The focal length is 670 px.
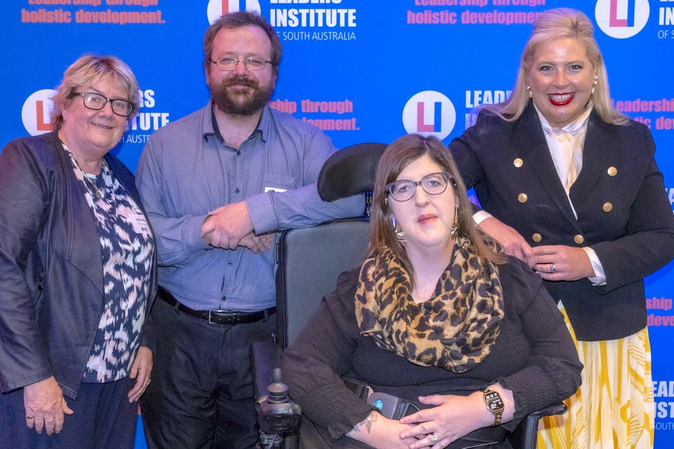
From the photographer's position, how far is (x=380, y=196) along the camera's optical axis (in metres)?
2.17

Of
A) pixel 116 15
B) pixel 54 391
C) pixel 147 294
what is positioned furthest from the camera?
pixel 116 15

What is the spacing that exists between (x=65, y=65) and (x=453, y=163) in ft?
6.84

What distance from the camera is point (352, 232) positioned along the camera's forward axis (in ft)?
7.89

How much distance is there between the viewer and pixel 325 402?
6.48 feet

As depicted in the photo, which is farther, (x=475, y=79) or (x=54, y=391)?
(x=475, y=79)

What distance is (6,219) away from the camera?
201 centimetres

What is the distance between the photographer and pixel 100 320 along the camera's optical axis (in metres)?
2.18

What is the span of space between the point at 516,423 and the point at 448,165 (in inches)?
32.2

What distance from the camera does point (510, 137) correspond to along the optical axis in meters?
2.51

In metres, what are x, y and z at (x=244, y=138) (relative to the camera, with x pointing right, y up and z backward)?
(-0.39, 0.36, -2.79)

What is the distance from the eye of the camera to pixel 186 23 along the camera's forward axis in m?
3.20

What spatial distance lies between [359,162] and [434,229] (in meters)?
0.39

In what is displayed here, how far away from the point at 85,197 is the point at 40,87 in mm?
1308

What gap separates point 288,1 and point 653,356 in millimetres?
2565

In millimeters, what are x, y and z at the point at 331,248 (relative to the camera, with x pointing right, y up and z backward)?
(-20, -88, -2393)

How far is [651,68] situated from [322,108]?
1.61m

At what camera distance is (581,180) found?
2393mm

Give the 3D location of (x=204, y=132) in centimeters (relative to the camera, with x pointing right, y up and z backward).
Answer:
(-55, 38, -277)

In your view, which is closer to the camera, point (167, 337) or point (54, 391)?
point (54, 391)

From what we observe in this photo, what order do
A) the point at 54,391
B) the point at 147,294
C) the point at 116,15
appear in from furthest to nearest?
1. the point at 116,15
2. the point at 147,294
3. the point at 54,391

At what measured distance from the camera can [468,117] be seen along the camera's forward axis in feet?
9.39

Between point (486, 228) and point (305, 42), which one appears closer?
point (486, 228)
